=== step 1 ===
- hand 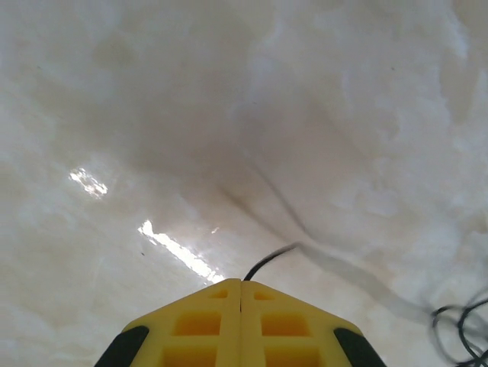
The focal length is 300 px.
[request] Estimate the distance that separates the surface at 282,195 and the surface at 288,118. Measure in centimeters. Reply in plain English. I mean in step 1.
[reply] I'd say 3.1 cm.
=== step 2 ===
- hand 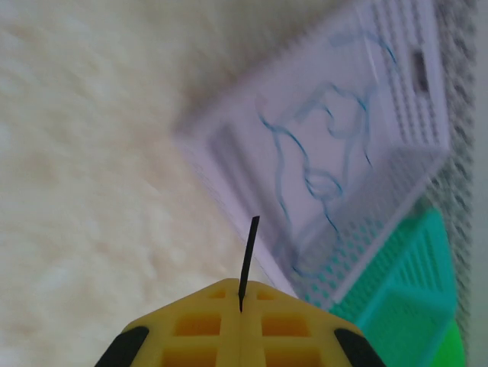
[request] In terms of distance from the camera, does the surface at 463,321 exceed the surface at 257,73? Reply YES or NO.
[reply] YES
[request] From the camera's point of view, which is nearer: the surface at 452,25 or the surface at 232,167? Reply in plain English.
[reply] The surface at 232,167 is closer.
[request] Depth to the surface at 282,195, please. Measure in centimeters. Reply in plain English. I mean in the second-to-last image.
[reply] Approximately 12.5 cm.
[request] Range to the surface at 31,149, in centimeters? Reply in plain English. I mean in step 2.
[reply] About 21.9 cm.
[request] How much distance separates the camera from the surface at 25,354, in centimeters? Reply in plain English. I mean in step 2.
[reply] Approximately 24.0 cm.
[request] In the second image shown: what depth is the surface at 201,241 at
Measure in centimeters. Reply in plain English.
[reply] It's about 31.7 cm away.
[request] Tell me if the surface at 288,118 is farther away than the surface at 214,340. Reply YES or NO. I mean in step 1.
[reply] YES
